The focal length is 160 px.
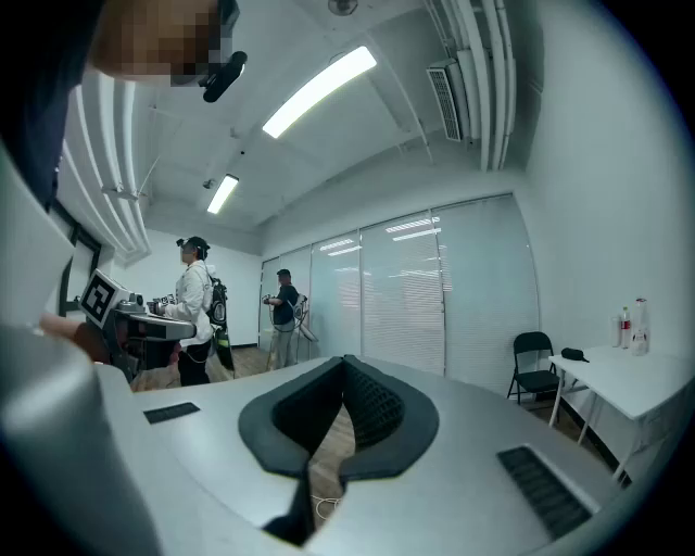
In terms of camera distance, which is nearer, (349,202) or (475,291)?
(475,291)

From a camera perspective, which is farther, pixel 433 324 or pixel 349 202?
pixel 349 202

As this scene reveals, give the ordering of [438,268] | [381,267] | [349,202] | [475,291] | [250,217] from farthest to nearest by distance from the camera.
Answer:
[250,217], [349,202], [381,267], [438,268], [475,291]

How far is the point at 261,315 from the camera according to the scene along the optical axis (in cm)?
425.8

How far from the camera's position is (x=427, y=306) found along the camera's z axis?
186.8cm

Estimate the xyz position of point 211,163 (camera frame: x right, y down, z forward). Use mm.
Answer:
(-2358, -1971, 2035)

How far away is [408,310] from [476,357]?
980 millimetres

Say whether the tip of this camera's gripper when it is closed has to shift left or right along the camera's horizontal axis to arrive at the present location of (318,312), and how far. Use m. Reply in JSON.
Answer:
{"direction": "left", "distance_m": 0.494}

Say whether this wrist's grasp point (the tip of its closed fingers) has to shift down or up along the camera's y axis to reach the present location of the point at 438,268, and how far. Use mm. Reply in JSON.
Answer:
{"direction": "up", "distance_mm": 146}

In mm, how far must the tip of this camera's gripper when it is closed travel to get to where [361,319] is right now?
2354

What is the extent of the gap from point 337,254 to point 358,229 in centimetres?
57.4

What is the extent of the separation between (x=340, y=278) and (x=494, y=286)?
2150mm

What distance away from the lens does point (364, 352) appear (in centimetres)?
225.9

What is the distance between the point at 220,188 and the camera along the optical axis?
199.9 centimetres

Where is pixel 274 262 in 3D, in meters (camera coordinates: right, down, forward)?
(-1.909, -0.372, 4.124)

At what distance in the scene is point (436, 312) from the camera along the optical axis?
1.795 m

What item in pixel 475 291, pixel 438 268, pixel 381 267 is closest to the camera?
pixel 475 291

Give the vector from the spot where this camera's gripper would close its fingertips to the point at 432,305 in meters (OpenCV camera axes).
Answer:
(1.044, 0.301, 1.723)

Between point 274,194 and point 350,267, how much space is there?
2395 millimetres

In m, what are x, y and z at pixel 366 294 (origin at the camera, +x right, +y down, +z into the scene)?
(0.294, 0.273, 2.392)

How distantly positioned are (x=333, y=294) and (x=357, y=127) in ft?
8.406

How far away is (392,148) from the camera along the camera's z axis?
2.408 metres

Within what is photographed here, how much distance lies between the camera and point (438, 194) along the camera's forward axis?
1.938 m

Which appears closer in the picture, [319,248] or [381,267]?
[381,267]

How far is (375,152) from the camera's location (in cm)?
219.8

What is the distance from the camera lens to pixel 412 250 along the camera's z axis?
208.3 cm

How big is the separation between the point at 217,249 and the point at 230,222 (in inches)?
32.63
